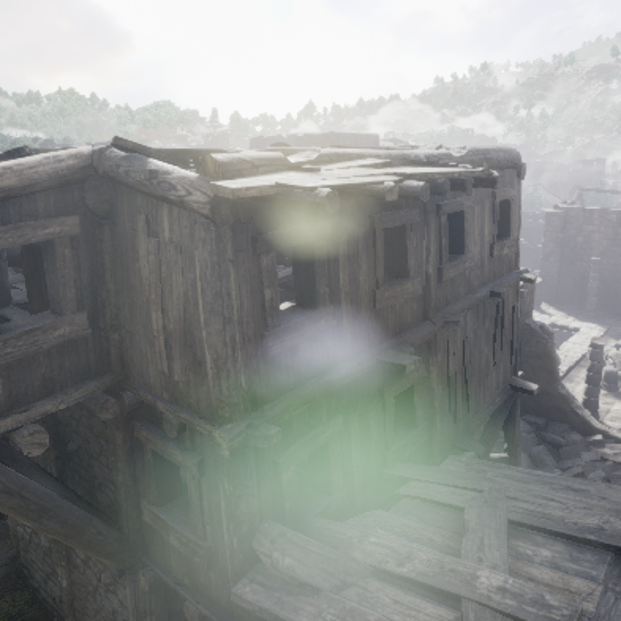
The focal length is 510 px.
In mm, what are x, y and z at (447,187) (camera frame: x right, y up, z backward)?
(1756, 1583, -6314)

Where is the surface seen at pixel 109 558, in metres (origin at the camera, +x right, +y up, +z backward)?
(-2.83, -3.48, -7.44)

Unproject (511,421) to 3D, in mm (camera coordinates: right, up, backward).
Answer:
(5310, -2875, -13451)

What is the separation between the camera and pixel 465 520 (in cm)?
622

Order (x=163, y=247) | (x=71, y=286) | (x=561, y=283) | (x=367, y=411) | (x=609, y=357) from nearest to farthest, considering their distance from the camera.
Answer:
(x=163, y=247)
(x=71, y=286)
(x=367, y=411)
(x=609, y=357)
(x=561, y=283)

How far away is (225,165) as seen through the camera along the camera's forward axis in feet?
17.3

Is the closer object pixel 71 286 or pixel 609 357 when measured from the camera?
pixel 71 286

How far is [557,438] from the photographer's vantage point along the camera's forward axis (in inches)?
683

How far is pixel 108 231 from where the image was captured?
6672 millimetres

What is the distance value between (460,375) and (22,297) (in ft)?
32.5

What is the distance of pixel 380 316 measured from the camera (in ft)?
25.9

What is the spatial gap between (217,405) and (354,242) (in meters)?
2.99

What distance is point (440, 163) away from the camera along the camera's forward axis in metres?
7.85

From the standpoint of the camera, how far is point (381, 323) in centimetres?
797

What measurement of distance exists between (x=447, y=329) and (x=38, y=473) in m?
7.28

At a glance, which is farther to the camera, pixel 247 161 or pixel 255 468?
pixel 255 468

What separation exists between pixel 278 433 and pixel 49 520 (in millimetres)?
3352

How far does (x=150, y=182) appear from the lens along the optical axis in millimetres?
5783

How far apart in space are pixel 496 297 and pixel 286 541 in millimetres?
7671

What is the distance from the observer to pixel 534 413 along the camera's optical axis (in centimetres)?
1880

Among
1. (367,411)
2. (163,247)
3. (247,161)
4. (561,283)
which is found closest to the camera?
(247,161)

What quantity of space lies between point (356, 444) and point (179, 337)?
132 inches

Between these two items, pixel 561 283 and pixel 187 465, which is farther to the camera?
pixel 561 283
